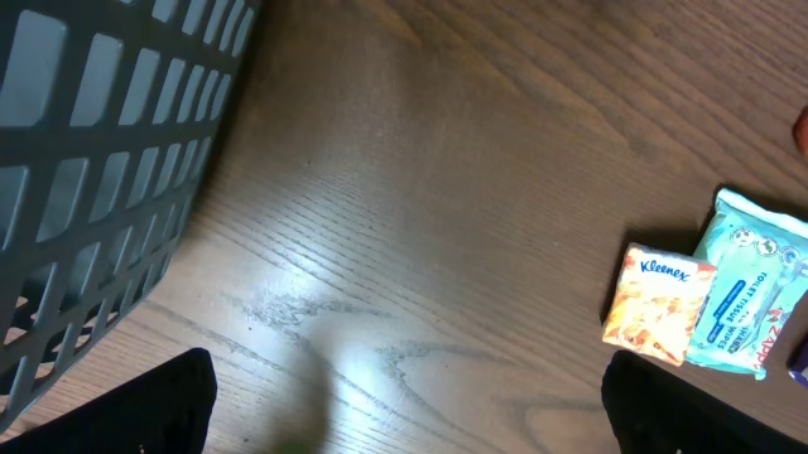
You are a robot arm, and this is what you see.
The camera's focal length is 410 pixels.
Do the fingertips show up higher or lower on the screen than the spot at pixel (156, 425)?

higher

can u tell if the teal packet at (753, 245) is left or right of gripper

right

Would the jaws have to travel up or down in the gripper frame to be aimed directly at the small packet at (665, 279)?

down

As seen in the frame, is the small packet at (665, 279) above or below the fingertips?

above

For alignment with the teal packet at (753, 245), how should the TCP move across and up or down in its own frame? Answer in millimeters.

242 to the right / 63 down

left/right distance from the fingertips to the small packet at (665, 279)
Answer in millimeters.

180 to the right

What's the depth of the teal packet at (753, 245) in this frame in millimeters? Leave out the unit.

283

